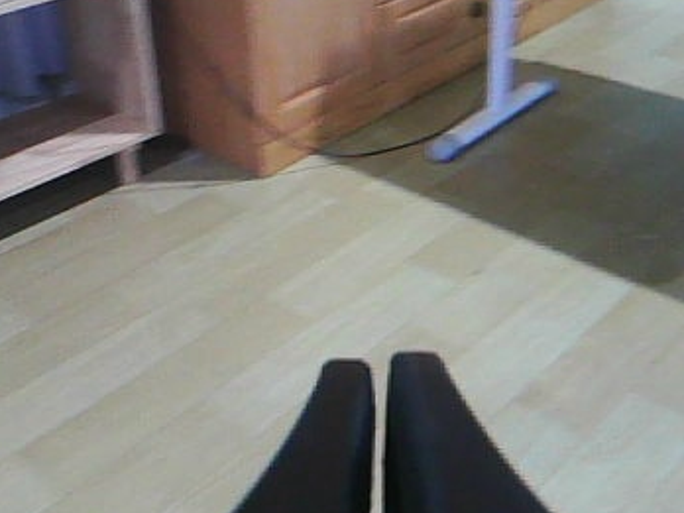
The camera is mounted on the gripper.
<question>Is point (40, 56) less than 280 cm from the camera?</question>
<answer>yes</answer>
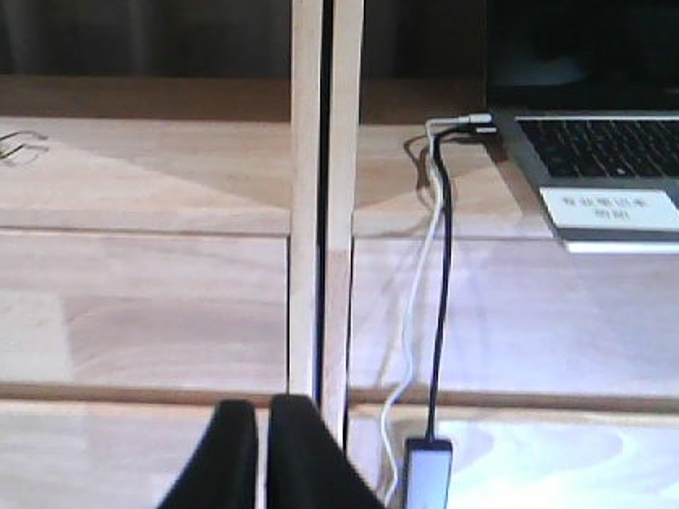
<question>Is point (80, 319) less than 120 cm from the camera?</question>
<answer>yes</answer>
